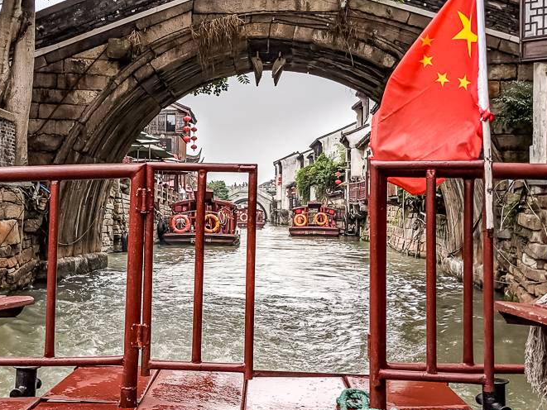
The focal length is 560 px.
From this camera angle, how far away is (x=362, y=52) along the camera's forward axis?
10.6 m

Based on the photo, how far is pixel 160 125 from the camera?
154 ft

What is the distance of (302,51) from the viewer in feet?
37.2

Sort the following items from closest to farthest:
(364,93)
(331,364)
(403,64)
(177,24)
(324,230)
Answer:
1. (403,64)
2. (331,364)
3. (177,24)
4. (364,93)
5. (324,230)

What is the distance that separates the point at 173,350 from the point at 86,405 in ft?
11.6

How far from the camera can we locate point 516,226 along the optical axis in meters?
9.33

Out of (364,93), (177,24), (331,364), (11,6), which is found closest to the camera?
(331,364)

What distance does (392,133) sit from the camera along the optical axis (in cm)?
327

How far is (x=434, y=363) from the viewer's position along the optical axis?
7.70 feet

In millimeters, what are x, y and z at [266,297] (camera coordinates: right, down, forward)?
(-121, 1541, 9507)

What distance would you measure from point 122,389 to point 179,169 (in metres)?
1.02

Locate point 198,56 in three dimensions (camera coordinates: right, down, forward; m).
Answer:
(-1.45, -2.85, 10.59)

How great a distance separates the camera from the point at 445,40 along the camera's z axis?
2.98 metres

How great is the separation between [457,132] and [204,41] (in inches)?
323

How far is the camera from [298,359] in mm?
5782

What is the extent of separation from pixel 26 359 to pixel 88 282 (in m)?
8.12

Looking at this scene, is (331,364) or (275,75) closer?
(331,364)

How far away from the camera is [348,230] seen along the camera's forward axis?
31264mm

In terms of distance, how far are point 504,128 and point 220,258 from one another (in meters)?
9.42

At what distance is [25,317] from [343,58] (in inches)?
300

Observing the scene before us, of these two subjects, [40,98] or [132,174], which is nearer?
[132,174]

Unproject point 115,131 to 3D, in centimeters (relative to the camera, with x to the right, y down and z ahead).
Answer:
(-322, -151, 1123)

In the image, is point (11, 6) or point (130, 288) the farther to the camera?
point (11, 6)
